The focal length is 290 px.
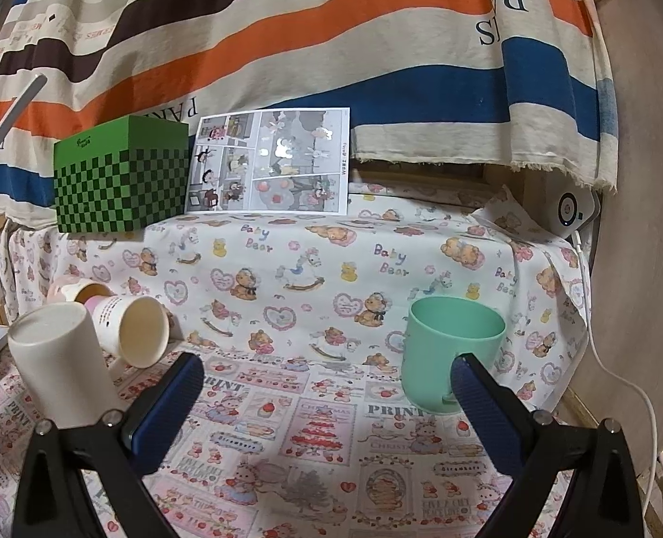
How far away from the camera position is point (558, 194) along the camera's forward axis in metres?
0.289

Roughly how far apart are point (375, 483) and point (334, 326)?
0.540 feet

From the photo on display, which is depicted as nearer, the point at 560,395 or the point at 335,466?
the point at 335,466

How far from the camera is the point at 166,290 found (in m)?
0.312

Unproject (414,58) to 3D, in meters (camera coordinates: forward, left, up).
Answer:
(0.248, -0.091, 0.229)

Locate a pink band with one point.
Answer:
(93,303)

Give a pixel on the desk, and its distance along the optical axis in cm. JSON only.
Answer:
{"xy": [311, 449], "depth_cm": 19.4}

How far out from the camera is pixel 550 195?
30.7 centimetres

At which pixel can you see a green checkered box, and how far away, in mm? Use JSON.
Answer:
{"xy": [123, 183], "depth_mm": 251}

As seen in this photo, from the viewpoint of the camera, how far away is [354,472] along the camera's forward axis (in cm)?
17.3

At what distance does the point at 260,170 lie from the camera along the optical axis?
1.200 feet

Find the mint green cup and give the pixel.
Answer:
[450,354]

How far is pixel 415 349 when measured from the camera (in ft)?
0.761

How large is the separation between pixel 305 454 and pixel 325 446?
18mm

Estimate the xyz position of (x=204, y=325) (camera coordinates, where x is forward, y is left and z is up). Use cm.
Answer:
(32.0, 15.0, -6.7)

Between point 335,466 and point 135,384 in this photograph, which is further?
point 135,384

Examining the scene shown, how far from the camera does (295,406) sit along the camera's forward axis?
0.243 meters

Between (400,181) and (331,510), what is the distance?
14.62 inches

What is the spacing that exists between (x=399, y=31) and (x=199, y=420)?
0.438 metres

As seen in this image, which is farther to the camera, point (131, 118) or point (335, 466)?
point (131, 118)

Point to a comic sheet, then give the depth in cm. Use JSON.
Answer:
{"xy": [273, 164], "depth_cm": 36.6}

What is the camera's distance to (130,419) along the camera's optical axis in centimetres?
5.9

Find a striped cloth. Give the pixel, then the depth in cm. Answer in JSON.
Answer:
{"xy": [283, 44], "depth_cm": 32.0}
